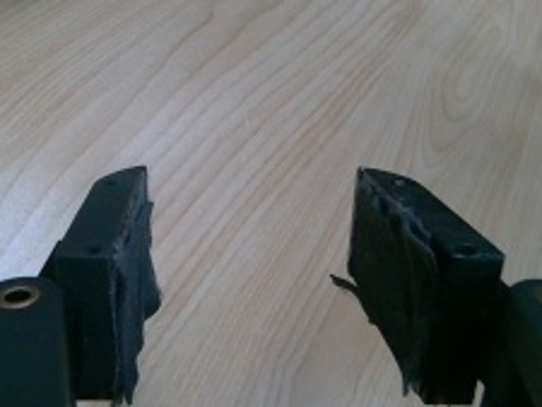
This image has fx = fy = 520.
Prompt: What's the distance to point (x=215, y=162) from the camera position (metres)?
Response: Its depth is about 0.21 metres.

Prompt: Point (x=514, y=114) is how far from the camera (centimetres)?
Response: Roughly 33 centimetres from the viewpoint.

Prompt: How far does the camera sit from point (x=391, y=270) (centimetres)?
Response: Roughly 9 centimetres.

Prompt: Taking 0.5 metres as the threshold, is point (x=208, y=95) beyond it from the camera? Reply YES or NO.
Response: NO

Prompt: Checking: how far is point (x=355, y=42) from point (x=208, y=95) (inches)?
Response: Roughly 4 inches in a straight line.

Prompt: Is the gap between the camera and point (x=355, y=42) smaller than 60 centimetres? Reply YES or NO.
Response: YES

